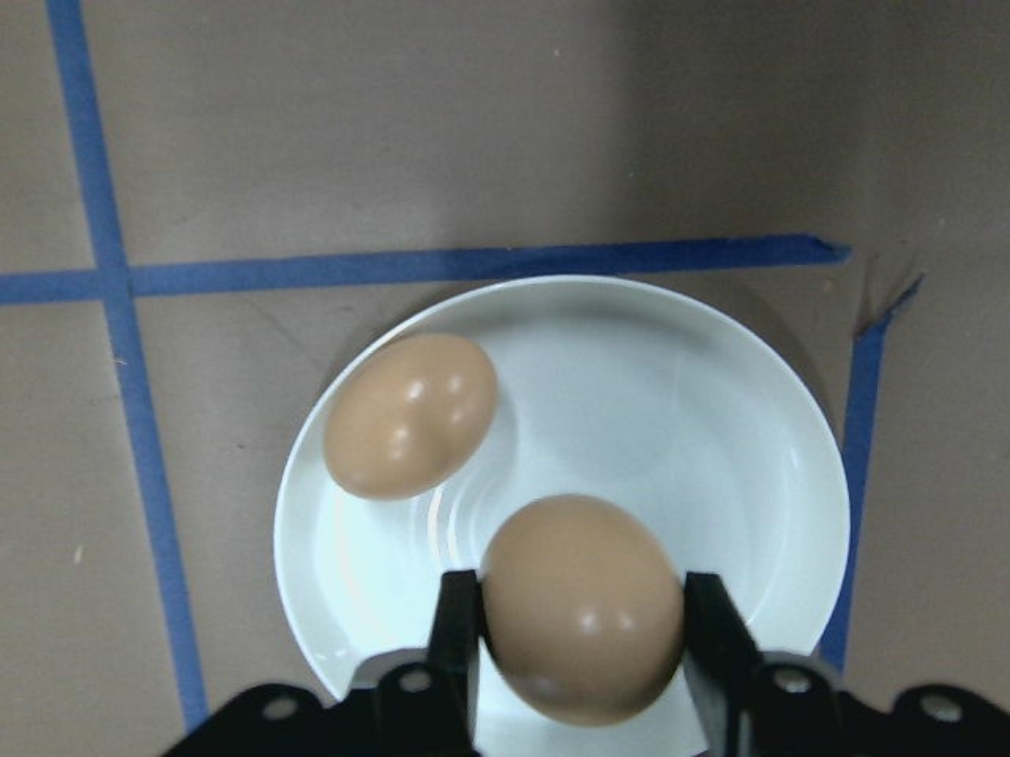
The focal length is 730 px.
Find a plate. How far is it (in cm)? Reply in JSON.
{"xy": [643, 401], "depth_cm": 23.3}
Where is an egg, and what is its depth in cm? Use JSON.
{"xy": [584, 592], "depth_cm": 13.4}
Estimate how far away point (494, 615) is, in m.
0.142
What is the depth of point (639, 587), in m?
0.136
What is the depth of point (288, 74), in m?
0.210
